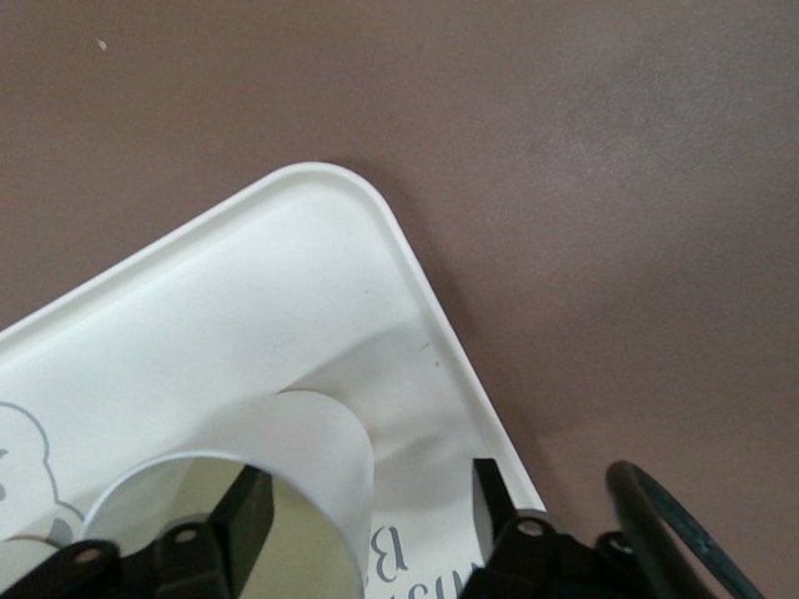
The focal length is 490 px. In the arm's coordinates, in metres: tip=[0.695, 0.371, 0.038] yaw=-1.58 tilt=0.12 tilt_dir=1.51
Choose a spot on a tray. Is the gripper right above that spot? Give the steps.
Tray: at (250, 287)
Where the gripper would land: (370, 477)
Error right in the picture ≈ -0.054 m
Error up in the picture ≈ 0.063 m
Picture right, in the arm's axes = (cos(yaw), sin(yaw)) = (cos(-1.58), sin(-1.58)) = (-0.009, -1.000)
Picture up, in the arm's axes = (-sin(yaw), cos(yaw)) = (1.000, -0.009)
Move = error right × picture right + error up × picture up = -0.054 × (-0.009, -1.000) + 0.063 × (1.000, -0.009) = (0.063, 0.053) m
Goal = tip + move = (0.695, 0.371) + (0.063, 0.053) = (0.758, 0.424) m
Length of the move = √(0.063² + 0.053²) = 0.082 m
Lined up (within 0.02 m)? 0.082 ≥ 0.02, so no
